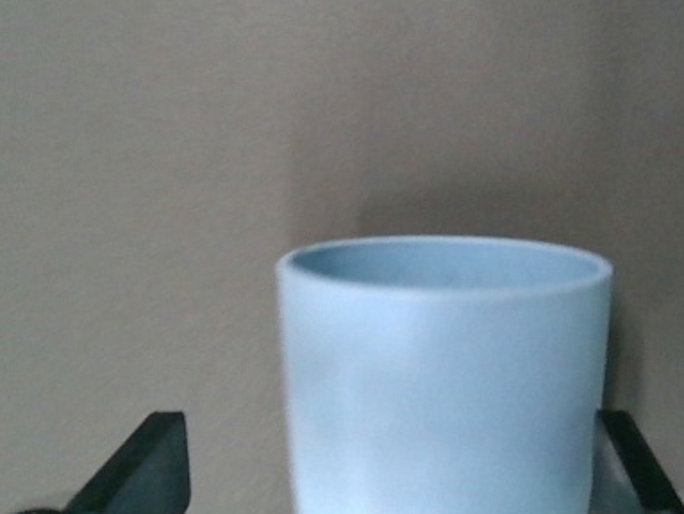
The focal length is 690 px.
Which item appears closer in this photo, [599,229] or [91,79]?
[599,229]

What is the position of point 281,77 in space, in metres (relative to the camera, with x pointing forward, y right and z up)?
(0.218, -0.019, 0.057)

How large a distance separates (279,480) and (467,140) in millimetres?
119

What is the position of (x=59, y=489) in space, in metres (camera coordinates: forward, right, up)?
(0.234, -0.087, -0.072)

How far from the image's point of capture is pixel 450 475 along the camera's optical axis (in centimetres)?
14.7

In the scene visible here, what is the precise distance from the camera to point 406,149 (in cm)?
21.1

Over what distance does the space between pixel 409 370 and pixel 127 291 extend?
0.12 m

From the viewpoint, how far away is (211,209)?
0.22 meters

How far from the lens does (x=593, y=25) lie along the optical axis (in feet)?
0.65

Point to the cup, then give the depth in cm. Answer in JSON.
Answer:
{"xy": [443, 404], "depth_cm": 14.5}

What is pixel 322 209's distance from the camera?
0.22 m

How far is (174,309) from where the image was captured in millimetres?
226

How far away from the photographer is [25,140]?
0.766 ft

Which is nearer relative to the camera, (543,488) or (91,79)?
(543,488)

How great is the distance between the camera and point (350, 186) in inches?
8.45

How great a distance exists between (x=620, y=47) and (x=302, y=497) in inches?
6.10

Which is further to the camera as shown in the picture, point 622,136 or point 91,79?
point 91,79

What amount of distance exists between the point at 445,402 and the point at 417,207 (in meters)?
0.08
